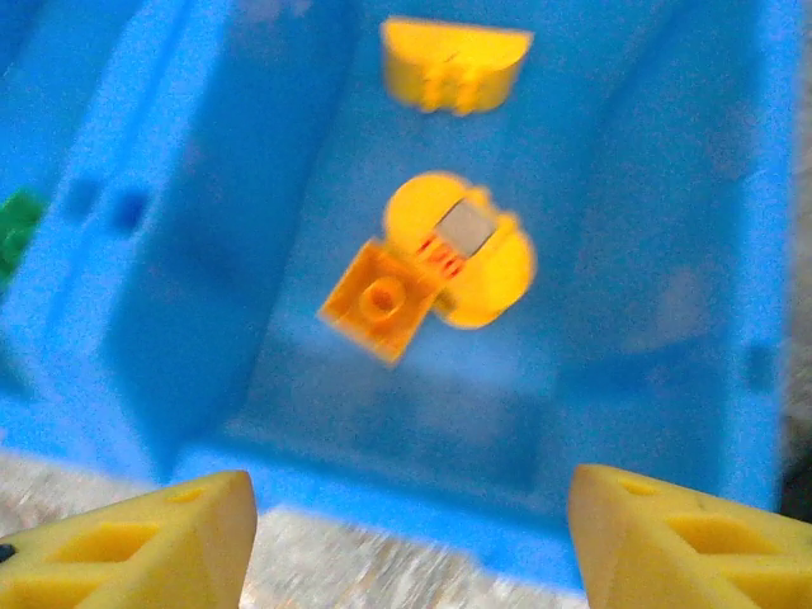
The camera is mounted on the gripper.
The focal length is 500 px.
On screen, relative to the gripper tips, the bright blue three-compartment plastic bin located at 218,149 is higher.
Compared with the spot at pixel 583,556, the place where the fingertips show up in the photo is higher.
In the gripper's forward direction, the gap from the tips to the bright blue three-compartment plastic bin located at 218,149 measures 6.5 centimeters.
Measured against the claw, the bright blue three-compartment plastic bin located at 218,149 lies left.
